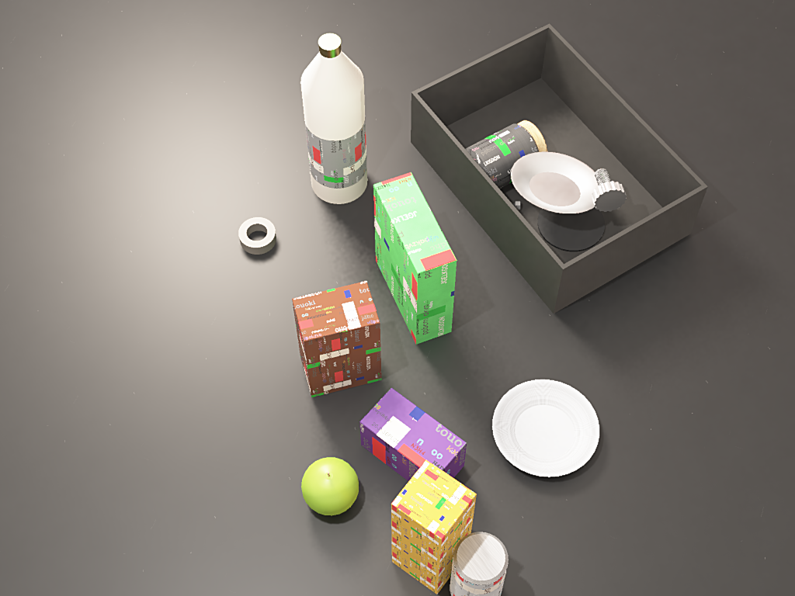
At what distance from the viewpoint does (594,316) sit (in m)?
1.758

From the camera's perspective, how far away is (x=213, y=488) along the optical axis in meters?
1.618

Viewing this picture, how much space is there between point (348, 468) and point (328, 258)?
372mm

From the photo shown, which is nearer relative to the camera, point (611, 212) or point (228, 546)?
point (228, 546)

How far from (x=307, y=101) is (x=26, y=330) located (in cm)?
52.6

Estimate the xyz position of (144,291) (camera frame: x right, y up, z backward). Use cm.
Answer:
(-37.4, 1.0, -178.1)

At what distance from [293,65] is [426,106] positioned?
31.3cm

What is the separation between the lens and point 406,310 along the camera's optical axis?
67.55 inches

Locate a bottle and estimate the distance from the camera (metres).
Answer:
[335,123], 1.698 metres

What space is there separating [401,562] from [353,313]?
32.6cm

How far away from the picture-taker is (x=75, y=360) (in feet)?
5.644

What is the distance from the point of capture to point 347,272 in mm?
1798

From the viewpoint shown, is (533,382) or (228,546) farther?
(533,382)

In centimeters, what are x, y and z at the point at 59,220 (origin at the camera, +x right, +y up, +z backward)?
(-51.8, 11.8, -184.7)

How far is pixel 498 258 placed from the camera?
5.938 feet

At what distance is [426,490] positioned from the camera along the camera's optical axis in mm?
1401

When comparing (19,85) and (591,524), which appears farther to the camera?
(19,85)

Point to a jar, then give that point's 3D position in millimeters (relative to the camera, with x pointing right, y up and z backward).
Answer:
(506, 150), at (164, 222, -1817)

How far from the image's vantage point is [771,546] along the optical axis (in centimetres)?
157.5
